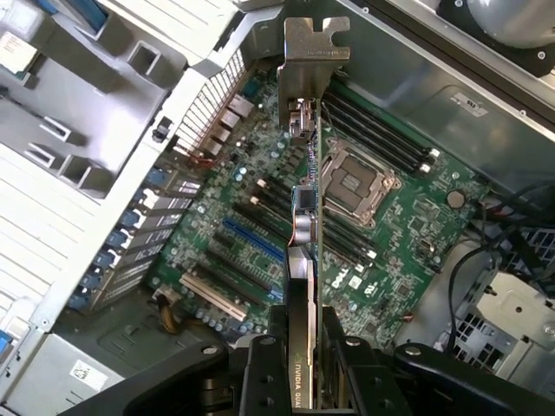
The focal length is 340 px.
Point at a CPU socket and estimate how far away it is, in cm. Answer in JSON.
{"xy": [357, 181], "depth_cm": 39.6}
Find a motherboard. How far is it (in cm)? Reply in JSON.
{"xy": [403, 199], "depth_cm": 39.8}
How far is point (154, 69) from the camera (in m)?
0.382
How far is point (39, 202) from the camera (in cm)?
41.9
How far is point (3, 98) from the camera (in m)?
0.410
